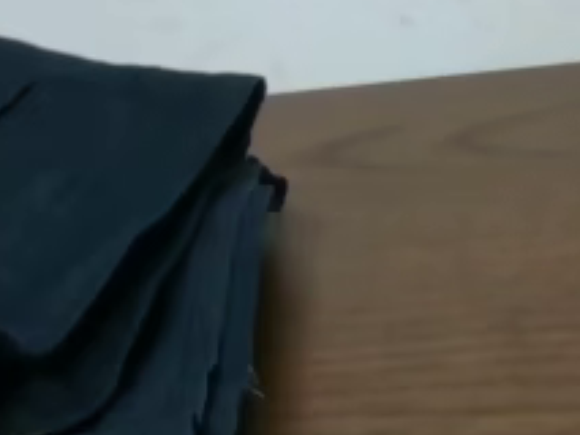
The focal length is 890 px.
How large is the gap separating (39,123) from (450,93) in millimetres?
302

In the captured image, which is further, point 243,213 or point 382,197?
point 382,197

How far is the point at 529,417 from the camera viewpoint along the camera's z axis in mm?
328

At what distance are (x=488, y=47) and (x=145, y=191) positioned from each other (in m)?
0.345

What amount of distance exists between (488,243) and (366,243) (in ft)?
0.203

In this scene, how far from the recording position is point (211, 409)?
0.268m

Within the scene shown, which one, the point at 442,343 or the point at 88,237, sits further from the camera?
the point at 442,343

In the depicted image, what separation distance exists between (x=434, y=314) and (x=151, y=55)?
30.3cm

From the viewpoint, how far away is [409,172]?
50.2 centimetres

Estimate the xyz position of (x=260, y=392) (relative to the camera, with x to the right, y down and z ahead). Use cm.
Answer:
(-1.0, 7.0, 37.1)

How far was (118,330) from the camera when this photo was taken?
284 mm

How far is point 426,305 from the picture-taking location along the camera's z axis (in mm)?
398

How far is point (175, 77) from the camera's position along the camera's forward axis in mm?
371

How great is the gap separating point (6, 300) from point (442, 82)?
1.259ft

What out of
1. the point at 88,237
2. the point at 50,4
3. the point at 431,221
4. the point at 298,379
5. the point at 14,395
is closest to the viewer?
the point at 14,395

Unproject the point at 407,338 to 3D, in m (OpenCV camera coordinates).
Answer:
(0.051, 0.052, 0.383)

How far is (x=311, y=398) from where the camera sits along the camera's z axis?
36.2 cm

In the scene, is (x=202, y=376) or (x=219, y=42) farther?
(x=219, y=42)

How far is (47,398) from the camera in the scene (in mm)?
257

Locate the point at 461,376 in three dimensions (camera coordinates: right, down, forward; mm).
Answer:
(69, 65, 355)

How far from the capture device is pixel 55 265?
0.292 metres

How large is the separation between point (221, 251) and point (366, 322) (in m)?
0.101

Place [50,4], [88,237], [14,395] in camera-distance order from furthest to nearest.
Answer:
1. [50,4]
2. [88,237]
3. [14,395]
